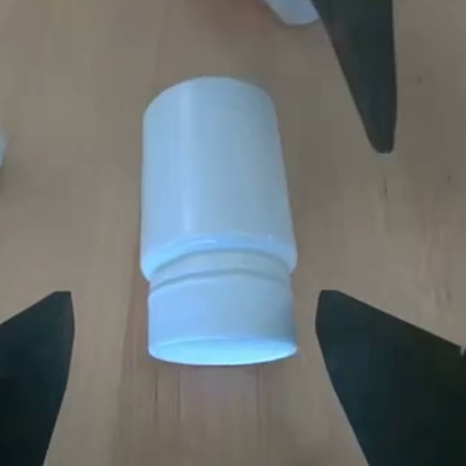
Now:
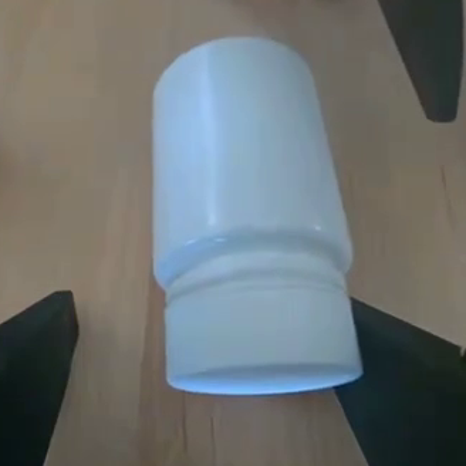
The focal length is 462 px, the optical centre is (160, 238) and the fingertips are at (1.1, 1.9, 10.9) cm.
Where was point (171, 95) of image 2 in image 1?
[158, 124]
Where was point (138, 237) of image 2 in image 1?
[126, 236]
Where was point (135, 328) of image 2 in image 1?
[122, 308]
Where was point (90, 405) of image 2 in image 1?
[82, 368]
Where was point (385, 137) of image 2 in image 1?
[335, 153]
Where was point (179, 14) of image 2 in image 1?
[165, 42]
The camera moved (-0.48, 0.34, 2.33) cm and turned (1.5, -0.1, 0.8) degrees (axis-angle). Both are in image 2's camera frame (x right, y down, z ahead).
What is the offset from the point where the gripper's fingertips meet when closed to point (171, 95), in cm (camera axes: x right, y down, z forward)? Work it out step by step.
Match in image 1: (158, 124)
Lens distortion: small
With the camera's turn undone = (158, 124) rotated by (-1.5, 0.1, -0.8) degrees = (157, 137)
Parallax in y = 137 - 95 = 42 px
Pixels from centre = 137 - 238 = -101 px
Depth = (focal length * move down - pixels from centre * move ahead) / parallax = (462 * 0.34 - (-101) * 2.33) / 42 = (157.08 - (-235.33)) / 42 = 392.41 / 42 = 9.3 cm
Right of the camera = (x - centre x) * depth / focal length = (171 - 160) * 9.3 / 462 = 0.2 cm
Down from the camera = (y - centre y) * depth / focal length = (95 - 238) * 9.3 / 462 = -2.9 cm
Offset = (right, down, depth) - fingertips = (0.2, -2.9, 9.3) - (1.1, 1.9, 10.9) = (-0.9, -4.8, -1.6) cm
Is that point where the fingertips would close? no
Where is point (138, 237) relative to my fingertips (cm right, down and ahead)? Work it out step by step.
Match in image 1: (126, 236)
Lens distortion: small
With the camera's turn undone = (126, 236) rotated by (-1.5, 0.1, -0.8) degrees = (127, 249)
Parallax in y = 249 - 237 = 12 px
Pixels from centre = 249 - 238 = 11 px
Depth = (focal length * move down - pixels from centre * move ahead) / parallax = (462 * 0.34 - 11 * 2.33) / 12 = (157.08 - 25.63) / 12 = 131.45 / 12 = 11.0 cm
Right of the camera = (x - centre x) * depth / focal length = (138 - 160) * 11.0 / 462 = -0.5 cm
Down from the camera = (y - centre y) * depth / focal length = (237 - 238) * 11.0 / 462 = 0.0 cm
Offset = (right, down, depth) - fingertips = (-0.5, 0.0, 11.0) - (1.1, 1.9, 10.9) = (-1.6, -1.9, 0.1) cm
Is that point where the fingertips would close? maybe
